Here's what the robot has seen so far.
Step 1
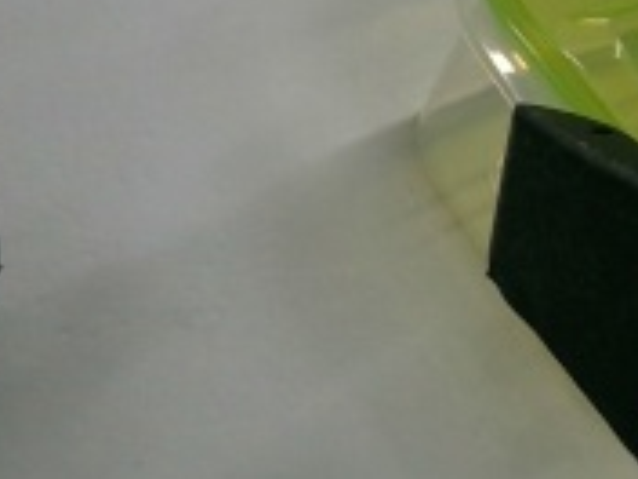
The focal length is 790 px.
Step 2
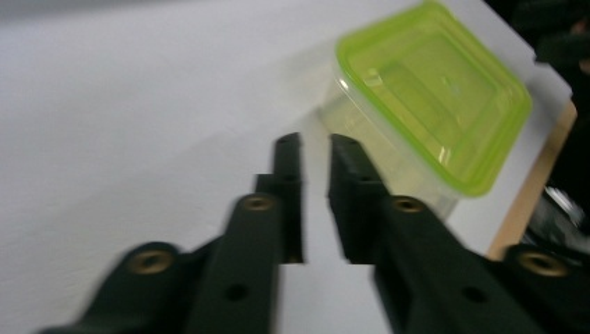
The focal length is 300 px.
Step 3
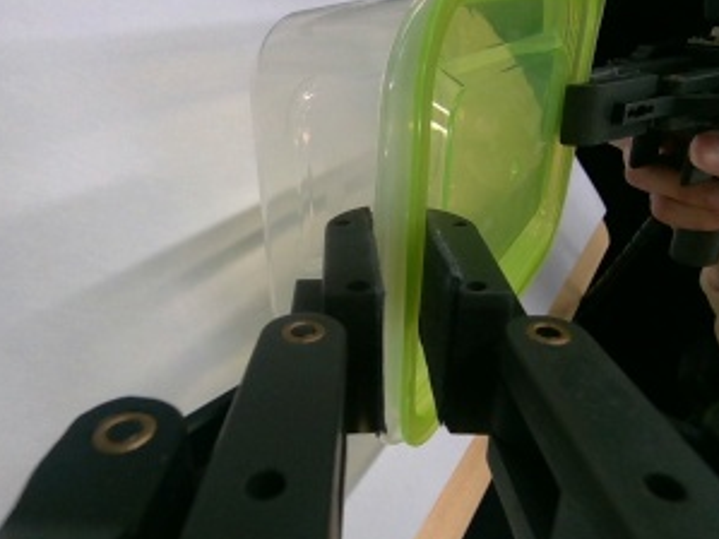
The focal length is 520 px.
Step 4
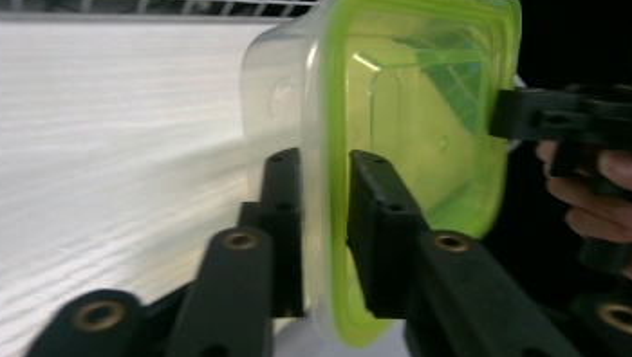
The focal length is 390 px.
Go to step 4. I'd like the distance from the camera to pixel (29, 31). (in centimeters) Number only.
32.3
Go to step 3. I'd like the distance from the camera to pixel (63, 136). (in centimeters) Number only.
15.8
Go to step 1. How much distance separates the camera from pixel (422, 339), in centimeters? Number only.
15.6
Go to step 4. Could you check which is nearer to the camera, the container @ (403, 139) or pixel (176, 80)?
container @ (403, 139)
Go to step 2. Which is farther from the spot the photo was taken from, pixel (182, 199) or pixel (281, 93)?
pixel (281, 93)
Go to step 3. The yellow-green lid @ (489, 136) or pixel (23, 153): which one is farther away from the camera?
yellow-green lid @ (489, 136)
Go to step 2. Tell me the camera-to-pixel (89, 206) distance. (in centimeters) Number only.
12.4
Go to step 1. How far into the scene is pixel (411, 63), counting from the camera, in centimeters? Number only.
18.9
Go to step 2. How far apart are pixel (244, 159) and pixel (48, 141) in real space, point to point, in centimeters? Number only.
8.6
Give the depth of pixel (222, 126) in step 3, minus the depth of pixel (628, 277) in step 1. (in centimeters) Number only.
11.2
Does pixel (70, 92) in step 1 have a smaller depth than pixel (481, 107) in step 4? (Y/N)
Y.
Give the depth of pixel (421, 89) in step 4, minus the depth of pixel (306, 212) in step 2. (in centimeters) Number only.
3.2
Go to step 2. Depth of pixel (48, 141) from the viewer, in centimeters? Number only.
12.9
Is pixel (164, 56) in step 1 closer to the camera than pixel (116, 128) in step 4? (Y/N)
Y.
